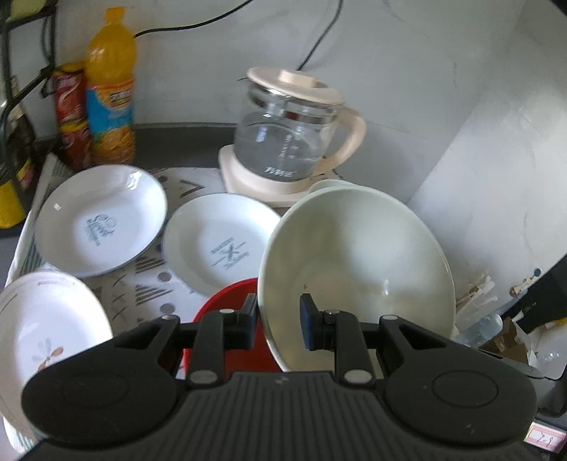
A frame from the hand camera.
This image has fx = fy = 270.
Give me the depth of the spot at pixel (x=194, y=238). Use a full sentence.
The distance from the camera to the spot at pixel (x=194, y=238) is 36.1 centimetres.

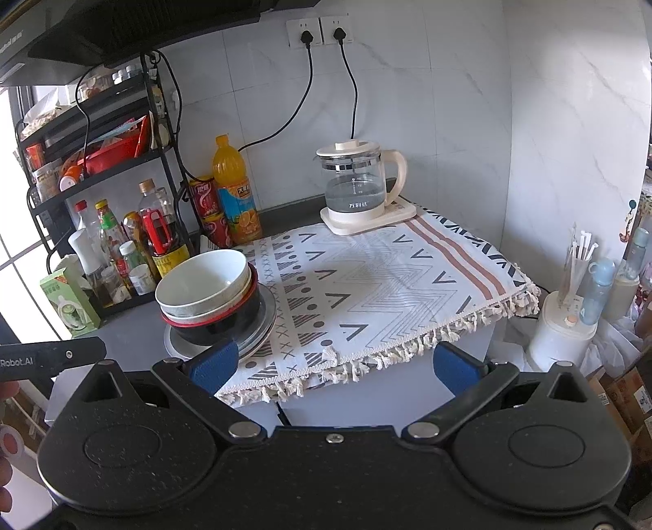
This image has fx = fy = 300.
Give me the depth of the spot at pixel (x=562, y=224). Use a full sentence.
The distance from the camera to the spot at pixel (x=562, y=224) is 89.8 centimetres.

